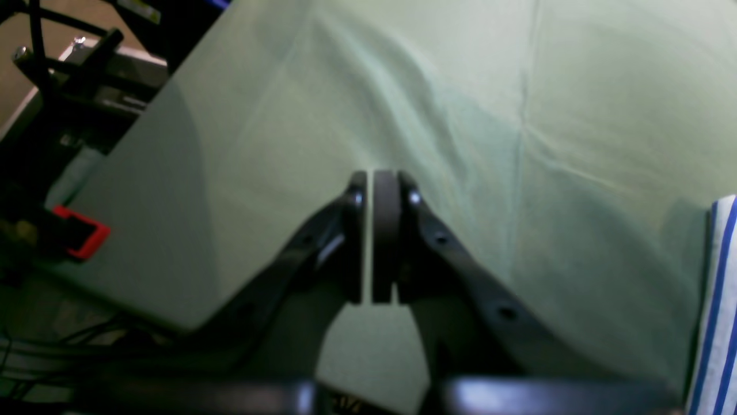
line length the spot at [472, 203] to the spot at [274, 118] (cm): 19.1
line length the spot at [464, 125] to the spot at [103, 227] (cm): 30.3
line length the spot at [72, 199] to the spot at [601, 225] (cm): 42.6
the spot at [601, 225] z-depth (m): 0.232
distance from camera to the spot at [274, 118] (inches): 11.3
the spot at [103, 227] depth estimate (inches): 9.3
